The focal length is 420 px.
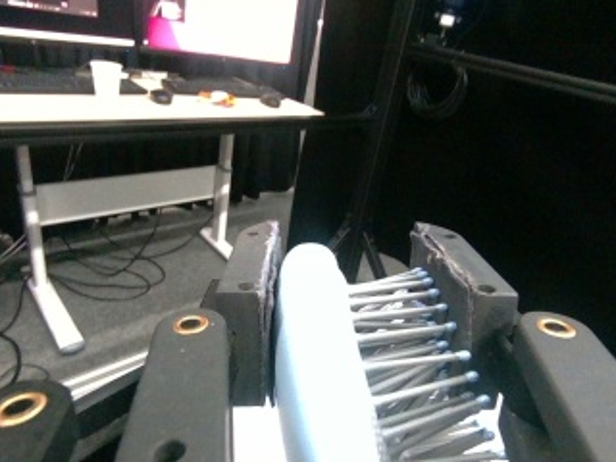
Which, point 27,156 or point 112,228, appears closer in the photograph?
point 27,156

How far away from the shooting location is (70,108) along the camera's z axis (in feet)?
3.273

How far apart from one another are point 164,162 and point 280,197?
93.7 cm

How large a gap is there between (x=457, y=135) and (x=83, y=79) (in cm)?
114.5

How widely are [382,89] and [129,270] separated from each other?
1.179m

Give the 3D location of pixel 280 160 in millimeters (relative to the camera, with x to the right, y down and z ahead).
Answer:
(-159, -403, 2401)

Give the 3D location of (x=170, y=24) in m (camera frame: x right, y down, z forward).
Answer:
(-0.442, -0.665, 1.337)

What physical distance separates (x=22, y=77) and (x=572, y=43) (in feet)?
4.742

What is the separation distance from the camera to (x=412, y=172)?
149.6 cm

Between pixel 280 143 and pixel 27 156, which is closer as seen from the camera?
pixel 27 156

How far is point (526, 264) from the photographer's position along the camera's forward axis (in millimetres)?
1270

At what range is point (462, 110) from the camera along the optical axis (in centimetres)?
132.4

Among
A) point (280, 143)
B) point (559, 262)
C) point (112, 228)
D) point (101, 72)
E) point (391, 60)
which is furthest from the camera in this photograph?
point (280, 143)

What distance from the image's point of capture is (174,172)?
1665 mm

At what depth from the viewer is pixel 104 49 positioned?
4.127 ft

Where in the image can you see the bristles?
(401, 337)

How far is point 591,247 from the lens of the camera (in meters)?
1.130

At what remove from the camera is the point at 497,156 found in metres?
1.273
